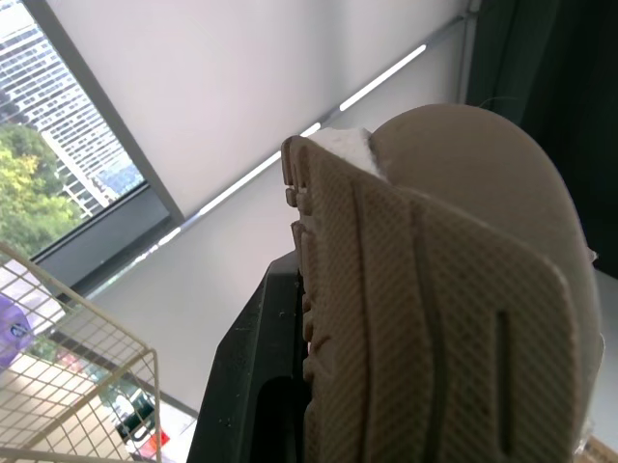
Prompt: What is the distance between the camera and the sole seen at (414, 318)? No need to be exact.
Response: 5 cm.

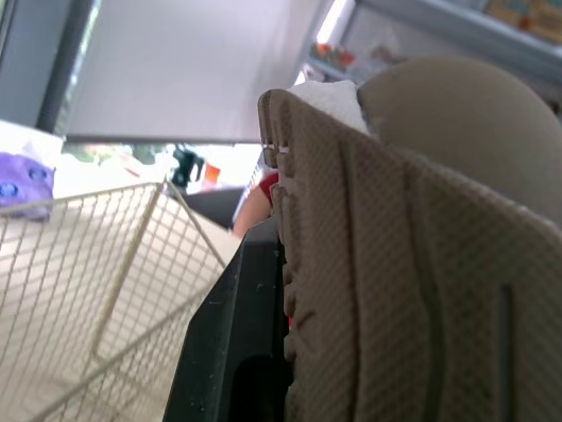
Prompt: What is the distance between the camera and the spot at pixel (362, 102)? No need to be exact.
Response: 7 cm.

